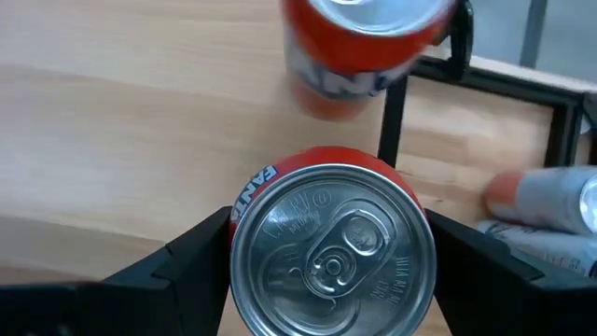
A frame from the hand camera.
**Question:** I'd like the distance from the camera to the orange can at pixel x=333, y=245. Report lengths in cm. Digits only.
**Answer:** 7.5

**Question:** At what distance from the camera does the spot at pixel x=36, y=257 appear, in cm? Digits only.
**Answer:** 21.4

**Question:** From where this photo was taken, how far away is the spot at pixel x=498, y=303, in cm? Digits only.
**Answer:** 6.6

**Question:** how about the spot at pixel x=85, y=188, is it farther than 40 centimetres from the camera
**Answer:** No

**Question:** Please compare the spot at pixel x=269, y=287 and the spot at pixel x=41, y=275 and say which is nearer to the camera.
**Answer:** spot at pixel x=269, y=287

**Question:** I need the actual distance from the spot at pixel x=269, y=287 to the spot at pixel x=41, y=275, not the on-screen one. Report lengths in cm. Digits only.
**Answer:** 23.3

